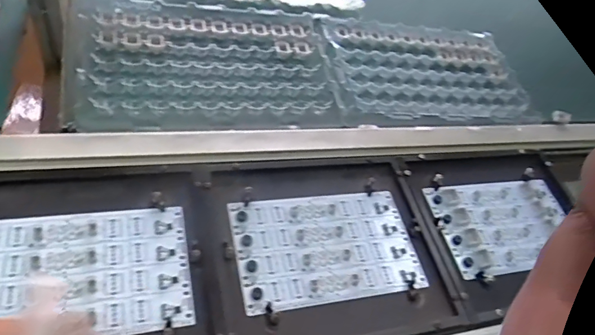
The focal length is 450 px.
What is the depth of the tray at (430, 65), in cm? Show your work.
Edge pixels: (322, 19), (538, 118)
Real size ≈ 39.1 cm
Size in pixels = sqrt((538 - 322)^2 + (118 - 19)^2) = 238 px
Distance from the camera = focal length * real size / size in pixels = 450 * 39.1 / 238 = 73.9 cm
